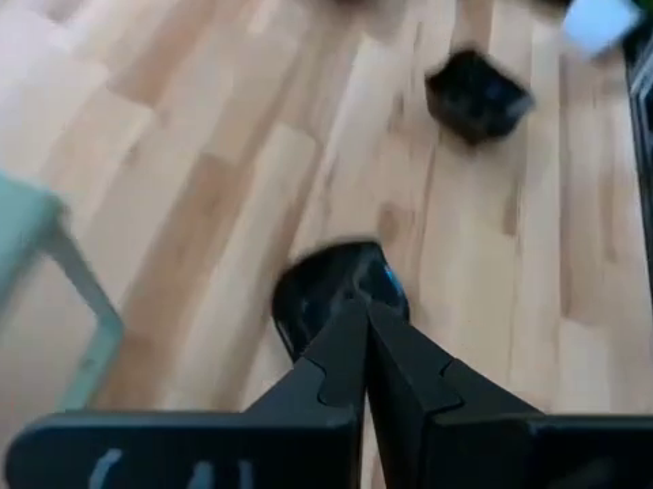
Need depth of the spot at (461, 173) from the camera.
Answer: 38.8 cm
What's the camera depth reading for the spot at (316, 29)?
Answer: 41.6 cm
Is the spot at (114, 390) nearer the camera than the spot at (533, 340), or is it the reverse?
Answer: the spot at (114, 390)
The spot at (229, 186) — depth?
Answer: 32.0 cm
